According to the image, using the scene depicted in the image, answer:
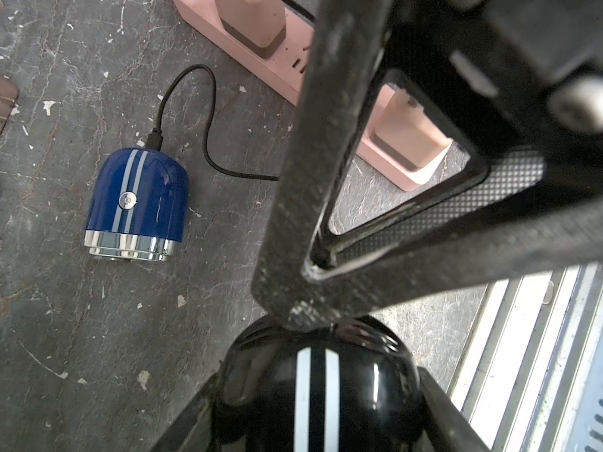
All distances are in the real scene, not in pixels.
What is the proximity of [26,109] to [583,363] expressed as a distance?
1.472ft

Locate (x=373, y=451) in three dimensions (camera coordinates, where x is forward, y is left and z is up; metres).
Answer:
(0.061, -0.016, -0.046)

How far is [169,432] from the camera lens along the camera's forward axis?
63mm

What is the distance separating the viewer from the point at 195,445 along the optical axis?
6.3 cm

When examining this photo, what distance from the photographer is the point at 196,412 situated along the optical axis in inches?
2.69

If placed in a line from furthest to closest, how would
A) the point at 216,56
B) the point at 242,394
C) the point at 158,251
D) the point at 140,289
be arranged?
the point at 216,56, the point at 140,289, the point at 158,251, the point at 242,394

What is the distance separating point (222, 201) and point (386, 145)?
0.123m

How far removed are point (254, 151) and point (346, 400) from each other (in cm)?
18.8

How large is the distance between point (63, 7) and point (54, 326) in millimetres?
227

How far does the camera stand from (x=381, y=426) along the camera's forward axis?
0.063 metres

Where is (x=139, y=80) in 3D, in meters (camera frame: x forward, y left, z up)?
(0.229, 0.124, 0.104)

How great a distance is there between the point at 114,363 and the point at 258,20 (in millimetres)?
225

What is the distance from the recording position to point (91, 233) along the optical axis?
17.8cm

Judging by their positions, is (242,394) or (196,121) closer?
(242,394)

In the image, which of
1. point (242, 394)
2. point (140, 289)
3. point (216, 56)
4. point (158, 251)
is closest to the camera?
point (242, 394)

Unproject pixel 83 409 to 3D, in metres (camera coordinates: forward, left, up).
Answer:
(0.194, 0.140, -0.111)

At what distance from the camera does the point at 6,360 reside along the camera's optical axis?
0.198 metres

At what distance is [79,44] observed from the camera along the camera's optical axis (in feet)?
0.764

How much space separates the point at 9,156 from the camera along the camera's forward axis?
0.716 ft

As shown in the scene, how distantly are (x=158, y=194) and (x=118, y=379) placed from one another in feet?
0.387

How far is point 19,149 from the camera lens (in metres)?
0.219

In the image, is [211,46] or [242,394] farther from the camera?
[211,46]
